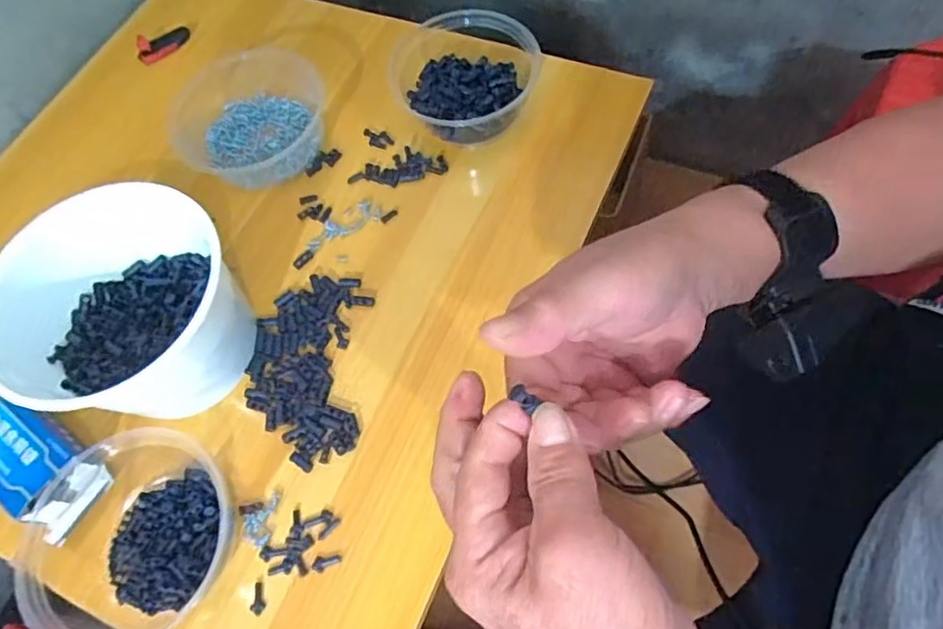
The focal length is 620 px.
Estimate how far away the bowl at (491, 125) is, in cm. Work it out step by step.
Edges: (388, 75), (539, 75)
True size ~ 14.0 cm
Size in pixels = 539 - 388 = 151 px
Depth = focal length * true size / size in pixels = 620 * 14.0 / 151 = 57.5 cm
